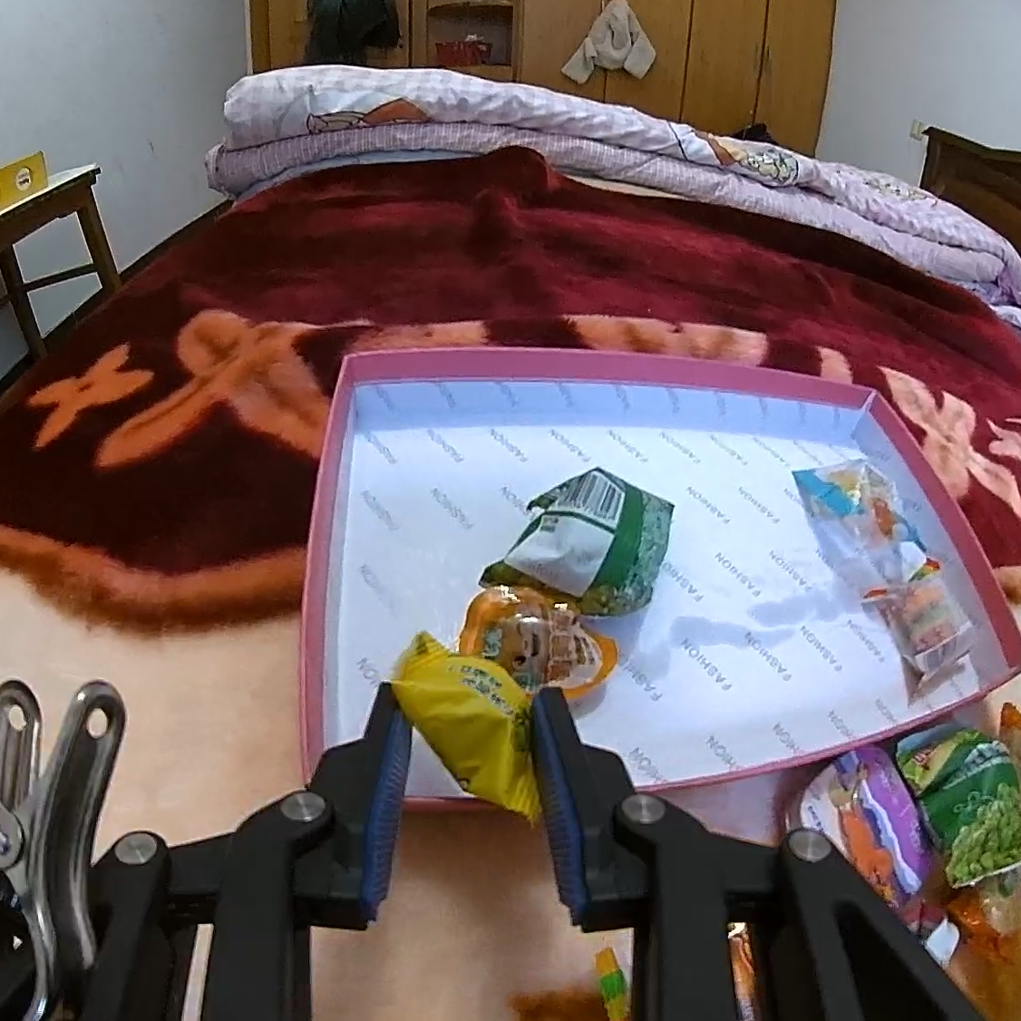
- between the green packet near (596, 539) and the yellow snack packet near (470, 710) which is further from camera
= green packet
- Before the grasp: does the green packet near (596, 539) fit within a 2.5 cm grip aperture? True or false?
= False.
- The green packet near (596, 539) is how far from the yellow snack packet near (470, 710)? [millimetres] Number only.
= 75
